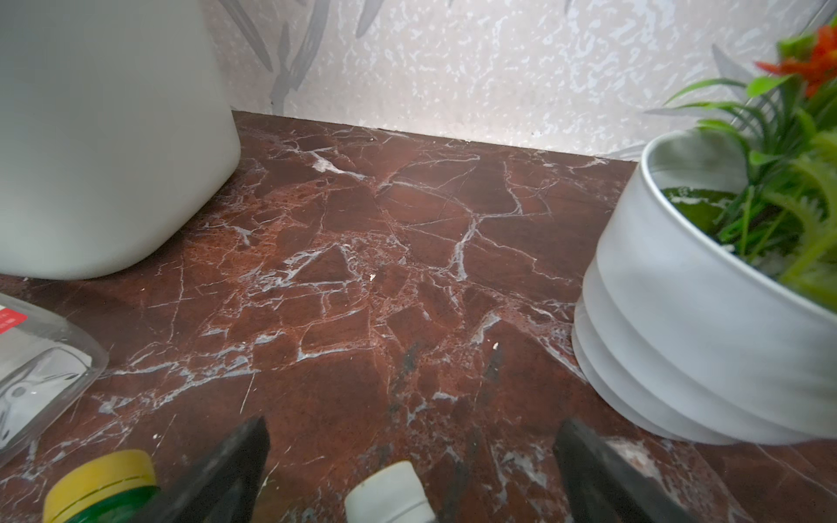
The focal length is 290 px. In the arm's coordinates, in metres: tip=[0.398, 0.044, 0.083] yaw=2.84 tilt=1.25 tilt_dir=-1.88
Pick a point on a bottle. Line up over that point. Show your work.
Bottle: pixel (103, 493)
Going straight down, the gripper lands at: (401, 460)
Error right in the image ≈ -0.108 m
Error up in the image ≈ -0.010 m
Image right, in the arm's axes = (cos(yaw), sin(yaw)) = (cos(2.84), sin(2.84)) = (-0.955, 0.297)
Image up, in the arm's axes = (-sin(yaw), cos(yaw)) = (-0.297, -0.955)
Move = error right * image right + error up * image up = -0.108 * (-0.955, 0.297) + (-0.010) * (-0.297, -0.955) = (0.106, -0.023) m
Goal = tip + move = (0.398, 0.044) + (0.106, -0.023) = (0.504, 0.021) m
Distance to move = sqrt(0.106^2 + (-0.023)^2) = 0.108 m
Already lined up (within 0.02 m)? 0.108 >= 0.02, so no
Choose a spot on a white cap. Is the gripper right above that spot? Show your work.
White cap: pixel (388, 500)
Going straight down, the gripper lands at: (401, 460)
Error right in the image ≈ -0.005 m
Error up in the image ≈ -0.012 m
Image right, in the arm's axes = (cos(yaw), sin(yaw)) = (cos(2.84), sin(2.84)) = (-0.955, 0.297)
Image up, in the arm's axes = (-sin(yaw), cos(yaw)) = (-0.297, -0.955)
Move = error right * image right + error up * image up = -0.005 * (-0.955, 0.297) + (-0.012) * (-0.297, -0.955) = (0.008, 0.010) m
Goal = tip + move = (0.398, 0.044) + (0.008, 0.010) = (0.406, 0.054) m
Distance to move = sqrt(0.008^2 + 0.010^2) = 0.013 m
Lined up (within 0.02 m)? 0.013 < 0.02, so yes
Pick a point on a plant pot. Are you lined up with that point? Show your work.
Plant pot: pixel (707, 351)
Going straight down, the gripper lands at: (401, 460)
Error right in the image ≈ 0.110 m
Error up in the image ≈ 0.023 m
Image right, in the arm's axes = (cos(yaw), sin(yaw)) = (cos(2.84), sin(2.84)) = (-0.955, 0.297)
Image up, in the arm's axes = (-sin(yaw), cos(yaw)) = (-0.297, -0.955)
Move = error right * image right + error up * image up = 0.110 * (-0.955, 0.297) + 0.023 * (-0.297, -0.955) = (-0.112, 0.011) m
Goal = tip + move = (0.398, 0.044) + (-0.112, 0.011) = (0.286, 0.055) m
Distance to move = sqrt((-0.112)^2 + 0.011^2) = 0.113 m
Lined up (within 0.02 m)? 0.113 >= 0.02, so no
